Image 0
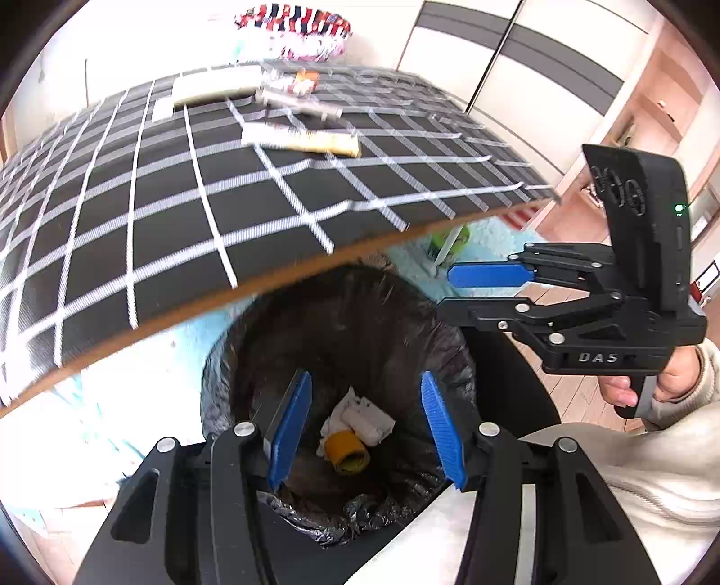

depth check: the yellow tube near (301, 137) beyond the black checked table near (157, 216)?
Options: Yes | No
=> Yes
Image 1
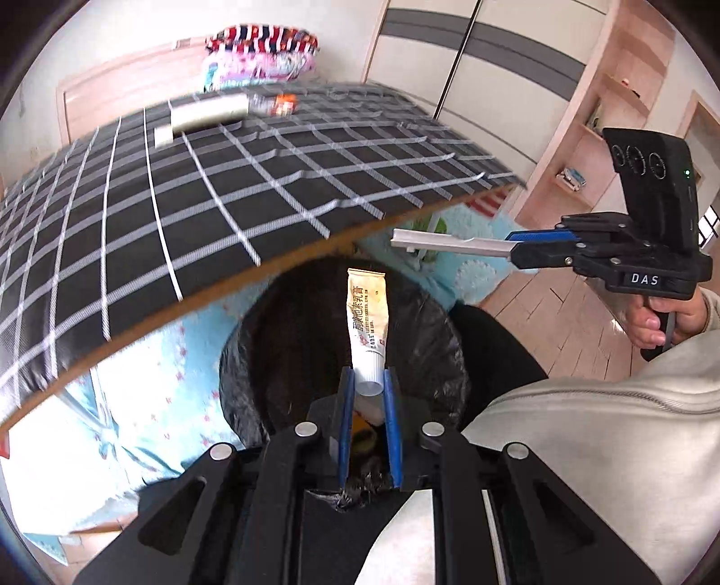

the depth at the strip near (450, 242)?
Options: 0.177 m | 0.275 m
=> 0.177 m
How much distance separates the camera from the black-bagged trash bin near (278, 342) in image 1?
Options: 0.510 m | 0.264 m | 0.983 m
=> 0.264 m
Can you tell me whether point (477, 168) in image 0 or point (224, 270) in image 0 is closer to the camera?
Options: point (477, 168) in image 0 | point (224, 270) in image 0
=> point (224, 270) in image 0
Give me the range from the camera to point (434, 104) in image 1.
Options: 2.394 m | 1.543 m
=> 1.543 m
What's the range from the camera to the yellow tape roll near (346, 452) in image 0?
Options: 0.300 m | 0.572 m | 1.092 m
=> 0.300 m
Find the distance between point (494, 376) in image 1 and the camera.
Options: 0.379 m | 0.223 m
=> 0.379 m
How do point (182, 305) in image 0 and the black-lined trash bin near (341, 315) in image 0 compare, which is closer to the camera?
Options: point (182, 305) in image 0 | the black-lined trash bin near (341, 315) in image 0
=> point (182, 305) in image 0
